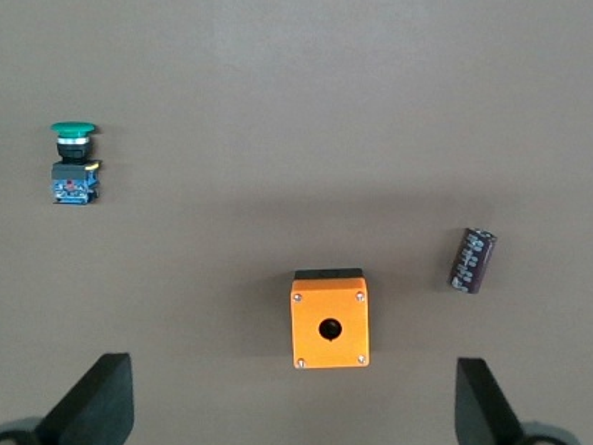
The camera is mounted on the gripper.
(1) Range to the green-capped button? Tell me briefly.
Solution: Maybe 0.522 m.
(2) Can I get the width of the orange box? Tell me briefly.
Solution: 0.071 m
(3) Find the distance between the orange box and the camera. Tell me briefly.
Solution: Roughly 0.518 m from the viewpoint.
